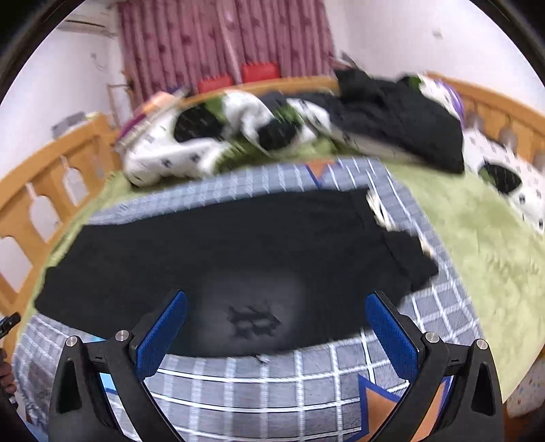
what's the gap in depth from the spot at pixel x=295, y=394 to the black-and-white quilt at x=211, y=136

around 39.1 centimetres

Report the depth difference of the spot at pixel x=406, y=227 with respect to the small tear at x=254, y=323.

around 10.5 centimetres

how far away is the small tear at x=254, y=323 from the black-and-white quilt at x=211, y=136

around 54.8 centimetres

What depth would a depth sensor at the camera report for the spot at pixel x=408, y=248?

around 26.6 centimetres

